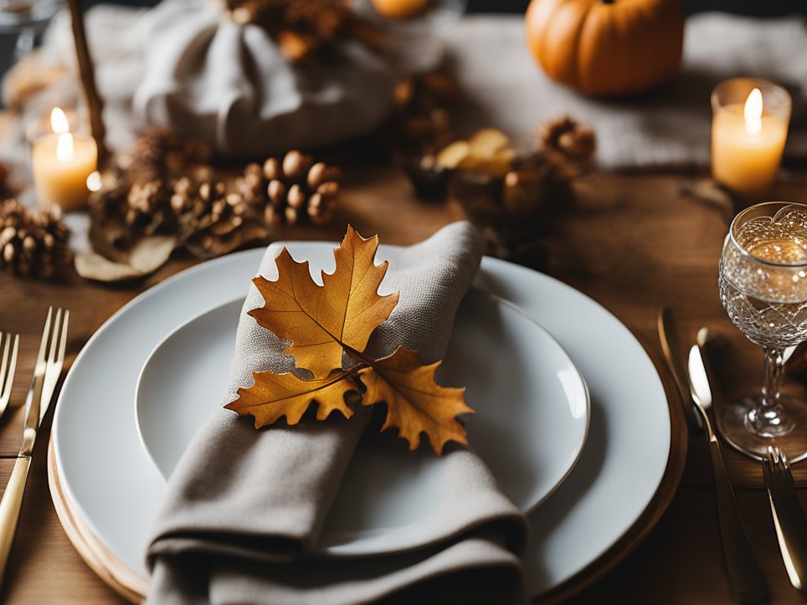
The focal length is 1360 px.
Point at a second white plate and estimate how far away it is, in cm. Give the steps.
Pixel: (382, 467)
Endpoints: (136, 412), (587, 424)
Span in the image = √((587 - 136)² + (424 - 412)²) = 451 px
Real span ≈ 21.4 cm
Distance from the camera = focal length × real span / span in the image = 1360 × 21.4 / 451 = 64.5 cm
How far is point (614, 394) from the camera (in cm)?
65.6
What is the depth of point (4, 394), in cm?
69.0
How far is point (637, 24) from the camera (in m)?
0.93
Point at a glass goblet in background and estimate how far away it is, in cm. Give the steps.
Pixel: (777, 315)
Endpoints: (758, 459), (784, 202)
Span in the image = √((784 - 758)² + (459 - 202)²) = 258 px
Real span ≈ 12.4 cm
Distance from the camera = focal length × real span / span in the image = 1360 × 12.4 / 258 = 65.4 cm
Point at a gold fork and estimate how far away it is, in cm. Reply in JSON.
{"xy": [15, 487], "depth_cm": 63.1}
